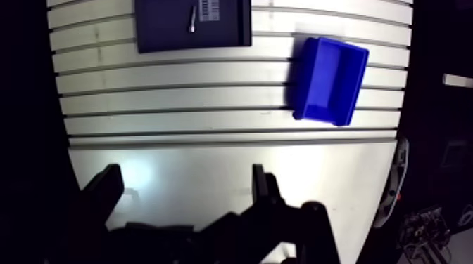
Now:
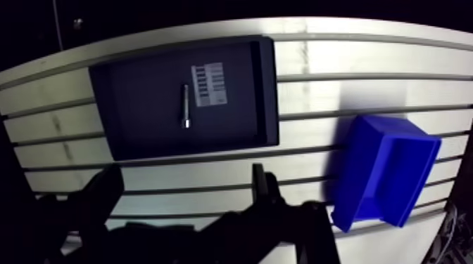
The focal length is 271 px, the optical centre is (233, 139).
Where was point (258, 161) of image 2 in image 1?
[238, 64]
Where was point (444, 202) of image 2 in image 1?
[394, 132]
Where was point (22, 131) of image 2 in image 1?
[65, 40]
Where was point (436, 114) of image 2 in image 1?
[372, 46]
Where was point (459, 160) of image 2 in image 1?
[402, 93]
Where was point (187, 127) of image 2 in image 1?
[192, 31]
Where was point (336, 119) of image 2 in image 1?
[292, 39]
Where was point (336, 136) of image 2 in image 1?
[292, 51]
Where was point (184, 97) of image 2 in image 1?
[192, 12]
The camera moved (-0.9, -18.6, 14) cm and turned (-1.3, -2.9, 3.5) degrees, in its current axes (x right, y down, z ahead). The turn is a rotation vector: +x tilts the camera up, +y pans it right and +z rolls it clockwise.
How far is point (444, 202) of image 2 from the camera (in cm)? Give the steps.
Match in image 1: (394, 132)
Lens distortion: too large to triangulate
Depth ≈ 41.6 cm
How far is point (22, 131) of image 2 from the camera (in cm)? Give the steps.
Match in image 1: (65, 40)
Lens distortion: too large to triangulate
Depth ≈ 33.2 cm
